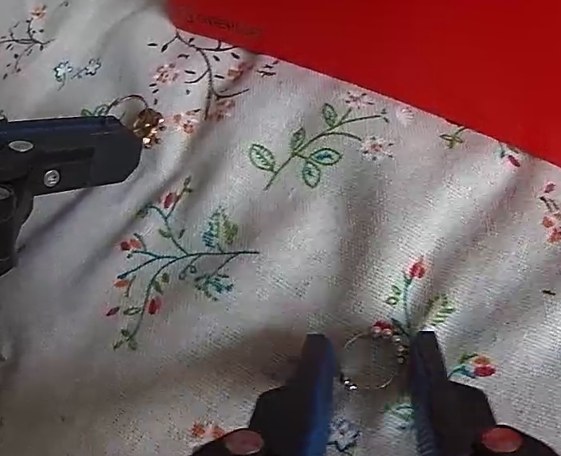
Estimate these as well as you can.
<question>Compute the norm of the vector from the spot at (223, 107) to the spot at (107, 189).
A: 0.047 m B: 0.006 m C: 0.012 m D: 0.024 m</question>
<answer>A: 0.047 m</answer>
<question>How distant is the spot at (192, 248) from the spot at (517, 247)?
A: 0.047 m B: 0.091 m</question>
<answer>B: 0.091 m</answer>
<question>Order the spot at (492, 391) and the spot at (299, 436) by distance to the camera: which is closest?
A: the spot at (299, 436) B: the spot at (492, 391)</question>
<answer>A: the spot at (299, 436)</answer>
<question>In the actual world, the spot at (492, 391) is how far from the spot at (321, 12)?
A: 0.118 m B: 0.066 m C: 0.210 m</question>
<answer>A: 0.118 m</answer>
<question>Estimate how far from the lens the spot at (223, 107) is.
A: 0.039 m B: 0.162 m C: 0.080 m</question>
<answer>B: 0.162 m</answer>
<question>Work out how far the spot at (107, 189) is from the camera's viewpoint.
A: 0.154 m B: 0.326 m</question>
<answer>A: 0.154 m</answer>
